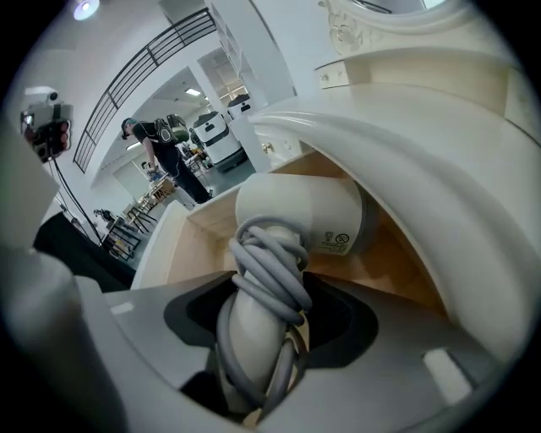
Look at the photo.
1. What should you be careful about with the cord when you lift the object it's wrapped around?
Don't let it unwind or snag.
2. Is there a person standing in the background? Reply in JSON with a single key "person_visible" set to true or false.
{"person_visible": true}
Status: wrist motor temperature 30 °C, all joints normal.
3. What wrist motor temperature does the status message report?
30 °C
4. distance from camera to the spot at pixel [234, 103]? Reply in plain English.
Somewhere near 1800 millimetres.
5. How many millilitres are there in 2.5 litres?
2,500 millilitres
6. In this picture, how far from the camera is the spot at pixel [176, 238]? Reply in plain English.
149 millimetres or so.
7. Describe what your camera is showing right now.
A white hair dryer with its grey cord wrapped around the handle is between the gripper's jaws at an open drawer of a white dressing table, with a person and robots in the large room behind.
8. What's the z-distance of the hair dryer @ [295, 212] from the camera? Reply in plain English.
Approximately 109 millimetres.
